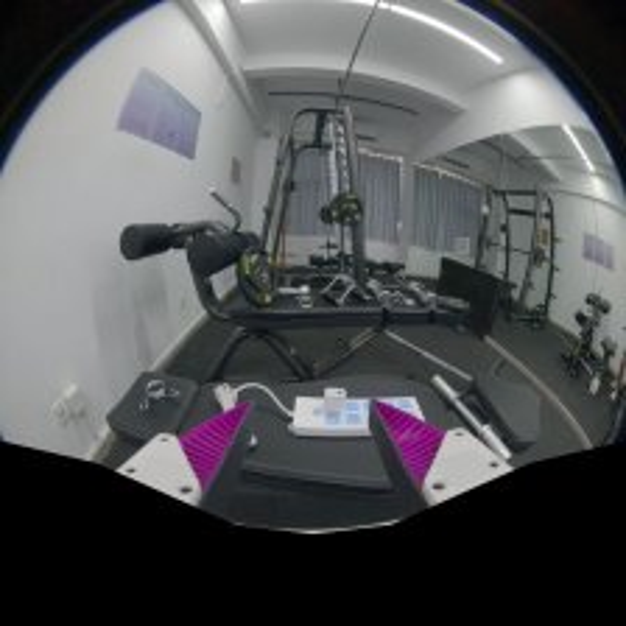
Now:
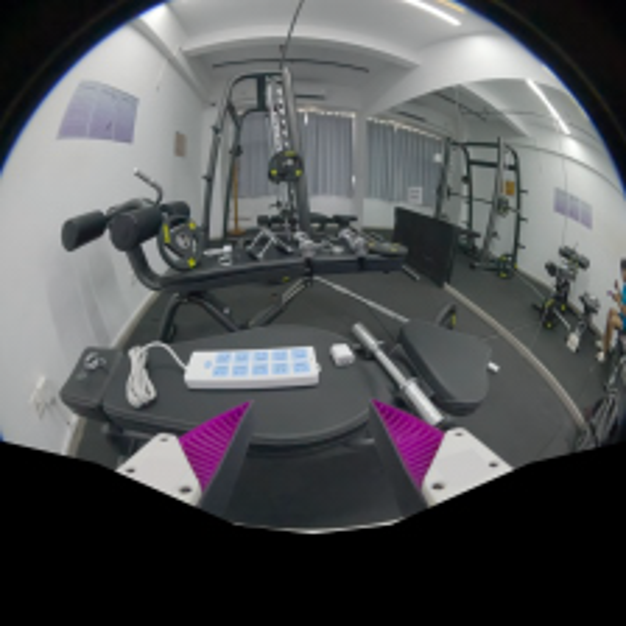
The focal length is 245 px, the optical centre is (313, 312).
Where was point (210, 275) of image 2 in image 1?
[290, 315]
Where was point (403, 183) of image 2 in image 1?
[445, 231]
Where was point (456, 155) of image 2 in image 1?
[496, 203]
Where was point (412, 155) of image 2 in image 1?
[455, 203]
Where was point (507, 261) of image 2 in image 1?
[540, 311]
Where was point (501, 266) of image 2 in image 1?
[535, 317]
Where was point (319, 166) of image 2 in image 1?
[368, 210]
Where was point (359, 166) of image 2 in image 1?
[405, 212]
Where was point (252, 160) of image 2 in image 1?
[303, 198]
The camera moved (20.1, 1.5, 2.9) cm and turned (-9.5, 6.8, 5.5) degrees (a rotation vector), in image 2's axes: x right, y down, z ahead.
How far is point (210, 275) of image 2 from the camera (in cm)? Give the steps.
Same point in image 1: (290, 315)
Lens distortion: too large to triangulate
Depth by eye ≈ 91.8 cm
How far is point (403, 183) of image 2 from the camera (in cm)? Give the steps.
Same point in image 1: (445, 231)
Lens distortion: too large to triangulate
Depth by eye ≈ 443.0 cm
